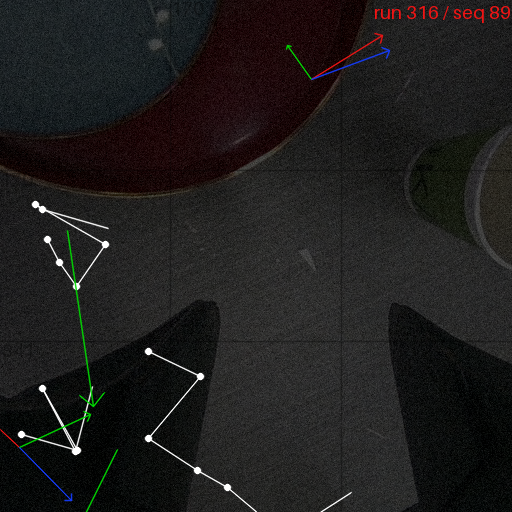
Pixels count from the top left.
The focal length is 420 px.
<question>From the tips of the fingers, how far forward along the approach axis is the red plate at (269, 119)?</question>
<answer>~170 millimetres</answer>
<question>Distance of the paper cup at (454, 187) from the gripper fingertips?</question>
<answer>~141 millimetres</answer>
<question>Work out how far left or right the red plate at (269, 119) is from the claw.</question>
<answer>left: 23 millimetres</answer>
